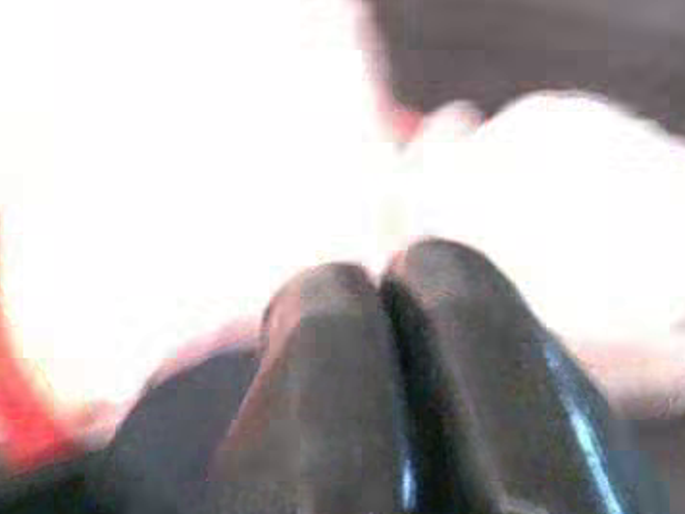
Tell me how far into the scene the spot at (353, 278) sits, measured from the camera. Somewhere near 0.085 meters.
Report the depth value at the spot at (476, 422). It's 0.061 meters away.
The spot at (126, 424) further away than the spot at (524, 320)? Yes.
